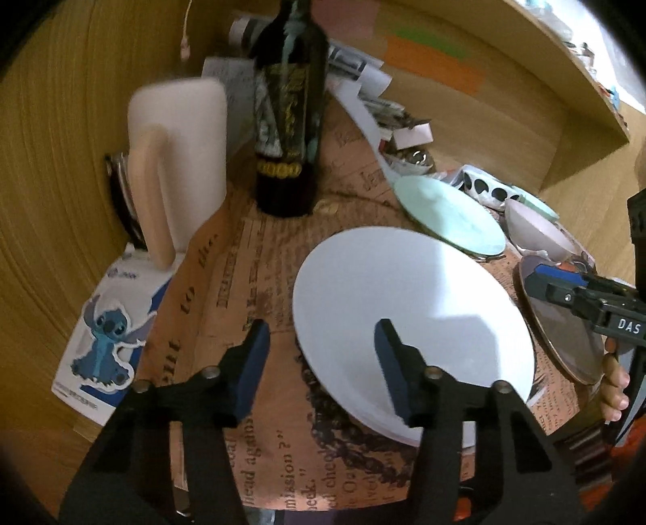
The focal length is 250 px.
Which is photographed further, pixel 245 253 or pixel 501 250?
pixel 501 250

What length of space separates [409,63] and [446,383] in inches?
18.90

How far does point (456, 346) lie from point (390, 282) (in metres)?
0.08

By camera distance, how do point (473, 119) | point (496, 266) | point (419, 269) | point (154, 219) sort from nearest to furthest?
point (154, 219)
point (419, 269)
point (496, 266)
point (473, 119)

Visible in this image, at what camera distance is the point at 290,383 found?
0.13m

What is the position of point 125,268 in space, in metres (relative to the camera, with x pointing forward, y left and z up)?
(0.147, 0.151, -0.006)

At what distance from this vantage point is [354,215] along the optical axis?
0.913 ft

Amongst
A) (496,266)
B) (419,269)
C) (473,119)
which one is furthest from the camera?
(473,119)

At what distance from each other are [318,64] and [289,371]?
246mm

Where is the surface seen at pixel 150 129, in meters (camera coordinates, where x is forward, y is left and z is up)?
(0.107, 0.103, 0.078)

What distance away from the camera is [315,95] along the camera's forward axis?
19.0 centimetres

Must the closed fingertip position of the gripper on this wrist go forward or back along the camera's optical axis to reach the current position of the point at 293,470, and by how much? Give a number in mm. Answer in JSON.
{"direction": "back", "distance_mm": 35}

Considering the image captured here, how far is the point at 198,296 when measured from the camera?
16.6 centimetres

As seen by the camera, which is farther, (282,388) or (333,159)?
(333,159)

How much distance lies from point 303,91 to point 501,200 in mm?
395

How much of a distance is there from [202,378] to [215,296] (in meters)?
0.12

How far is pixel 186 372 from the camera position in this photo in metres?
0.12

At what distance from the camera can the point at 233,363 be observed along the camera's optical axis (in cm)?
8.1

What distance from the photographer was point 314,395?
0.13 metres

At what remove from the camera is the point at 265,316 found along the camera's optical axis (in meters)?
0.17

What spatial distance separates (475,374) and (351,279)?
12.2cm

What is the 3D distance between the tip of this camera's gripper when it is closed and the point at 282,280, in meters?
0.07

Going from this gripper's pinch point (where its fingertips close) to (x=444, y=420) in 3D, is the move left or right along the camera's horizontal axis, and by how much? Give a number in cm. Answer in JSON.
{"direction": "right", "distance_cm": 3.4}

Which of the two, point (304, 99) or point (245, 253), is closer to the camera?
point (304, 99)

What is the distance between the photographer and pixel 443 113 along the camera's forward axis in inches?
15.02

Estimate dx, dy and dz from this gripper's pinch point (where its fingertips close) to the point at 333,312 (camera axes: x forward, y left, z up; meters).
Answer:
(0.030, -0.007, 0.001)

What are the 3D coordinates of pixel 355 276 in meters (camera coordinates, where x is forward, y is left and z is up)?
(0.191, -0.026, -0.012)
